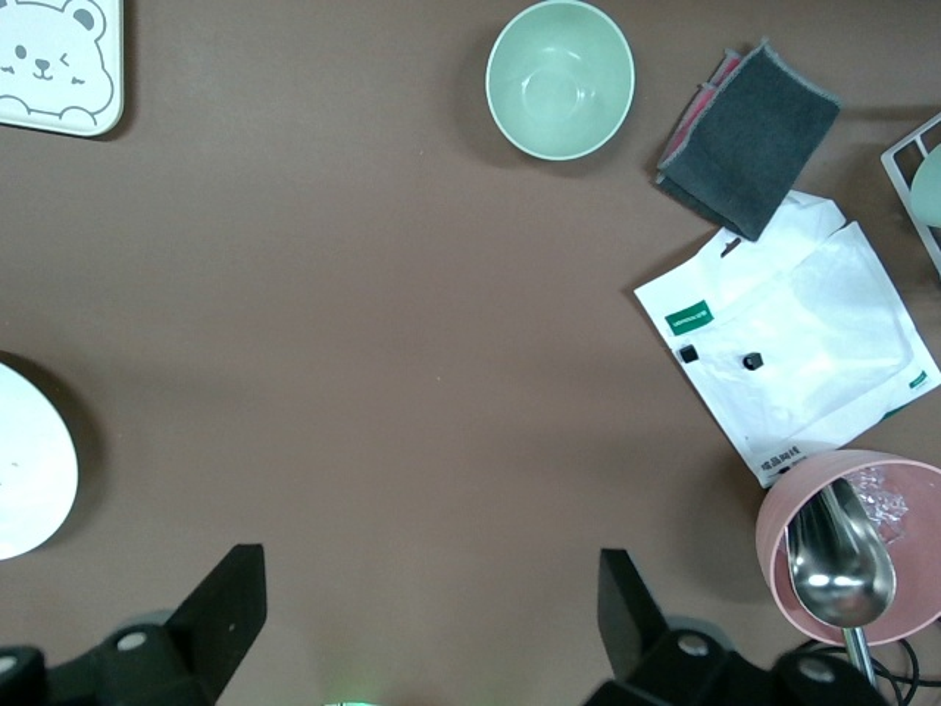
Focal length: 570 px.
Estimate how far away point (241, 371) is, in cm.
55.9
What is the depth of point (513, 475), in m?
0.594
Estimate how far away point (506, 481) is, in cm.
59.5
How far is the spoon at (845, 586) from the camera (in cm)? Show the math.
Actual size ≈ 9.3 cm
Endpoints: (806, 609), (891, 562)
Size in the image = √((891 - 806)² + (609 - 562)²) = 97 px
Depth = focal length · actual size / size in the image = 570 · 9.3 / 97 = 54.6 cm
